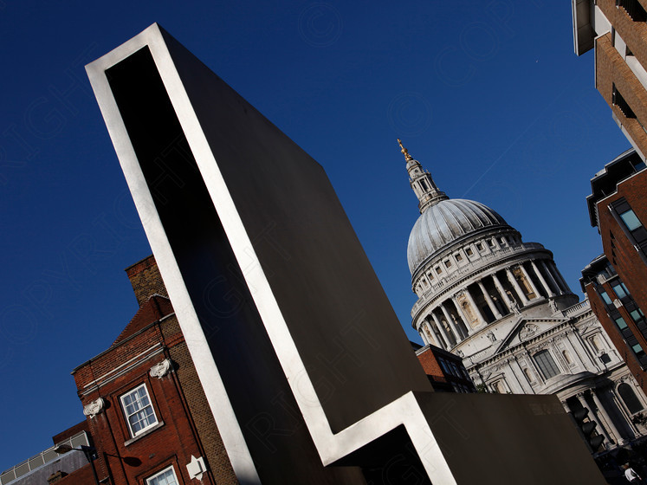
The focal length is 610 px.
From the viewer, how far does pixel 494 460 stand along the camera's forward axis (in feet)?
28.5

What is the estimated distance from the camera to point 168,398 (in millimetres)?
20863

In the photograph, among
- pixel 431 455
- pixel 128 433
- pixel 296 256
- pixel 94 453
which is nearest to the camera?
pixel 431 455

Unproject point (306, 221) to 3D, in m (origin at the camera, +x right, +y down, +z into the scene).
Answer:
(-0.35, -0.42, 12.15)

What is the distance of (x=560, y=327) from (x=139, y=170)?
75814 millimetres

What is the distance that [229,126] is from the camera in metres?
10.7

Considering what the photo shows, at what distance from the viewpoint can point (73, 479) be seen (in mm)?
23609

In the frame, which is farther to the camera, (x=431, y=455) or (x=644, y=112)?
(x=644, y=112)

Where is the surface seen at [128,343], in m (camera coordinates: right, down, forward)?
(-6.99, 3.62, 22.02)

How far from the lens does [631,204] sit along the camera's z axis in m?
30.9

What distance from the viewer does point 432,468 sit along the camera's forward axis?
7.23 metres

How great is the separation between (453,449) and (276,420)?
3.33 m

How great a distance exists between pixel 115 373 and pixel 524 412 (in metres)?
15.2

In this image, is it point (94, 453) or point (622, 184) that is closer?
point (94, 453)

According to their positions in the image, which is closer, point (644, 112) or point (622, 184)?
point (644, 112)

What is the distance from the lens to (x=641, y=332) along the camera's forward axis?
1745 inches

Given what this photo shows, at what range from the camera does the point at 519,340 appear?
7874 centimetres

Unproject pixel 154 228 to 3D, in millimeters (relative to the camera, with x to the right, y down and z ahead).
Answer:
(-2621, -222, 9517)

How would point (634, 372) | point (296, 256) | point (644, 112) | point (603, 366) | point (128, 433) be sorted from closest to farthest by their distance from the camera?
1. point (296, 256)
2. point (644, 112)
3. point (128, 433)
4. point (634, 372)
5. point (603, 366)

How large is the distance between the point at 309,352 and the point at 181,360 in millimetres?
13874

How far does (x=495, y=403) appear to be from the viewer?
9.94 meters

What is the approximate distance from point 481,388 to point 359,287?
59.7 m

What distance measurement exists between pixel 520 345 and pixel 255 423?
74367mm
